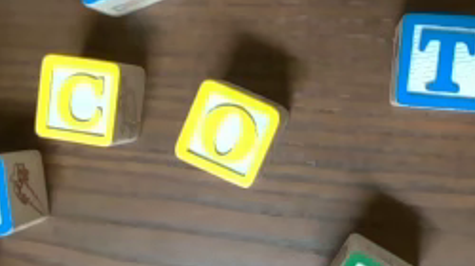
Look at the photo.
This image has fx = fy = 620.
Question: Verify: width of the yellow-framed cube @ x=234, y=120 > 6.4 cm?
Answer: Nope

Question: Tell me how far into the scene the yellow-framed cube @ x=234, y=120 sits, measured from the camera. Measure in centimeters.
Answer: 21.3 cm

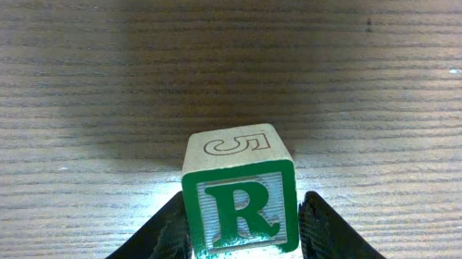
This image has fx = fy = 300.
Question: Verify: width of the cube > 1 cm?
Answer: Yep

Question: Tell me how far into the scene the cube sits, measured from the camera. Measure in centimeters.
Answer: 7.9 cm

